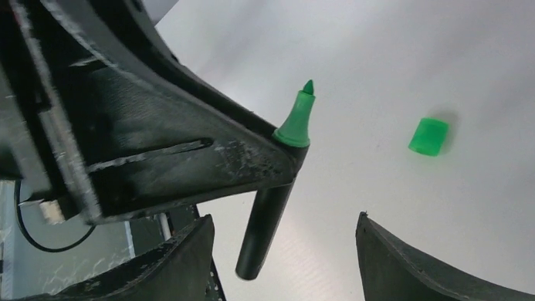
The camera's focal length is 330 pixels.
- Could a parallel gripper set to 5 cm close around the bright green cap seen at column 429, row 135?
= Yes
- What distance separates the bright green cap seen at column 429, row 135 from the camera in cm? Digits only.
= 29
